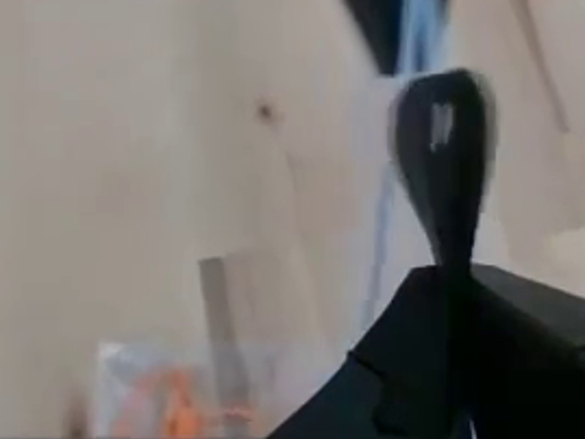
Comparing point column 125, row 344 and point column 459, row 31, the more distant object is point column 459, row 31.
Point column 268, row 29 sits 31 centimetres from the camera.
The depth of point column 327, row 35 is 31 centimetres.
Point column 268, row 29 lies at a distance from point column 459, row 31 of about 9 centimetres.
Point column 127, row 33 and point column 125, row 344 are 13 centimetres apart.
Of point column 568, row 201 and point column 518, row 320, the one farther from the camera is point column 568, row 201.
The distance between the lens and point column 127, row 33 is 30 centimetres.
